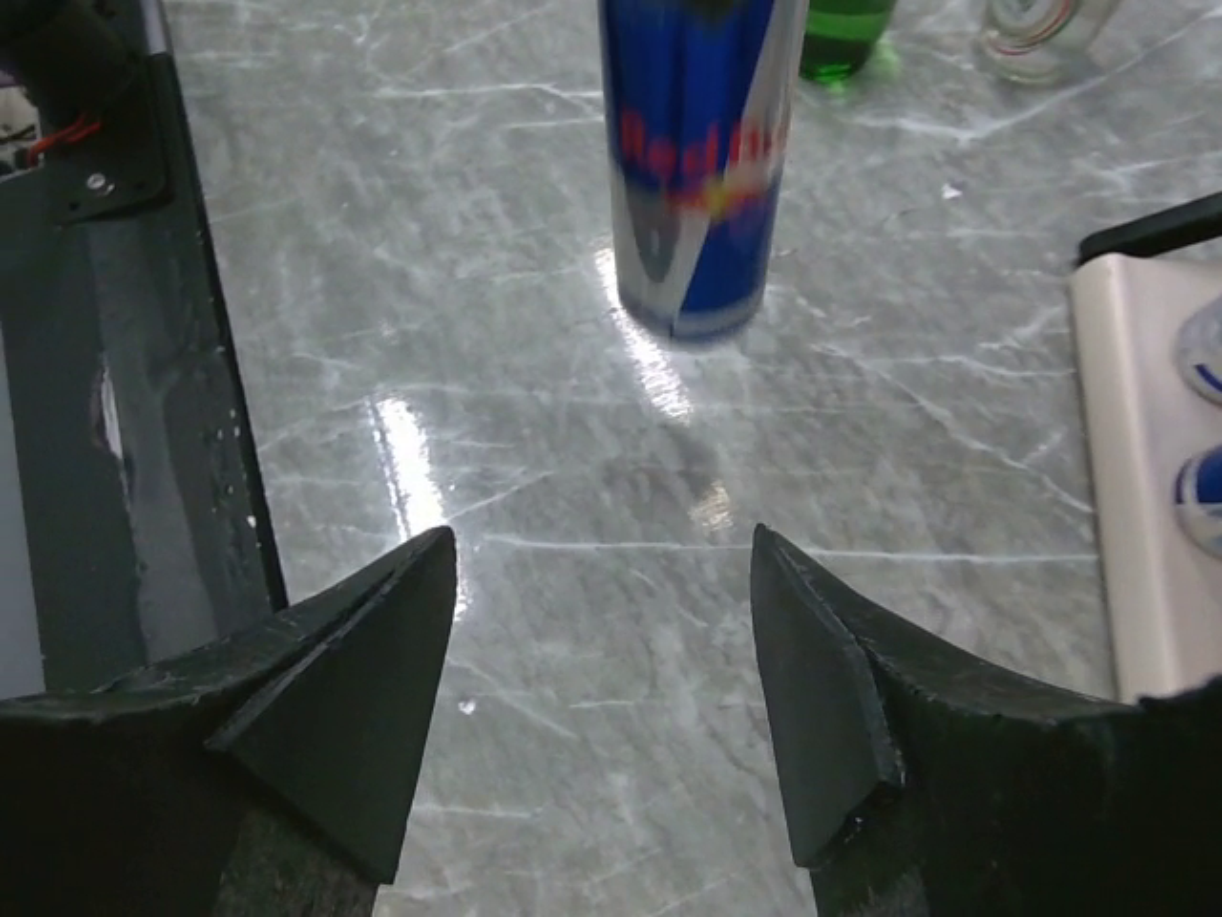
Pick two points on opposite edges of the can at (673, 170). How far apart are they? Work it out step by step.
Physical size ≈ 5.1 cm
Opposite edges: (611, 170), (781, 170)
Apparent size = 781 − 611 = 170 px
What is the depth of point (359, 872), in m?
0.098
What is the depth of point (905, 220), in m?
0.424
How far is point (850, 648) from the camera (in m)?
0.086
